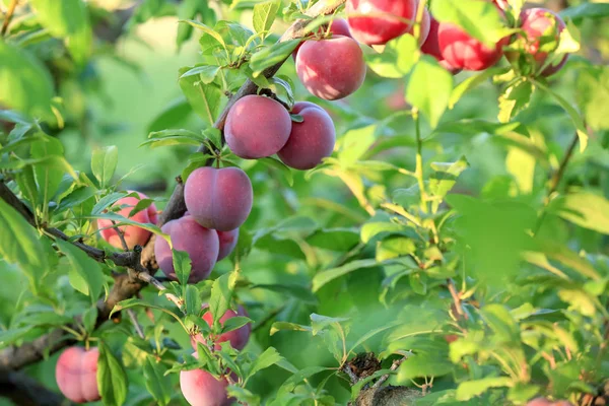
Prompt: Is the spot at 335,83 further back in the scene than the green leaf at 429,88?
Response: Yes.

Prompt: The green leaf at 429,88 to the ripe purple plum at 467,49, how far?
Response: 8.3 cm.

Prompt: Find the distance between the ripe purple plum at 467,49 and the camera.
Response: 73.0 cm.

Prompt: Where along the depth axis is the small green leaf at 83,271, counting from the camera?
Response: 72.5 cm.

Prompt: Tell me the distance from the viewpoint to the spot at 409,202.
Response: 80.2 cm.

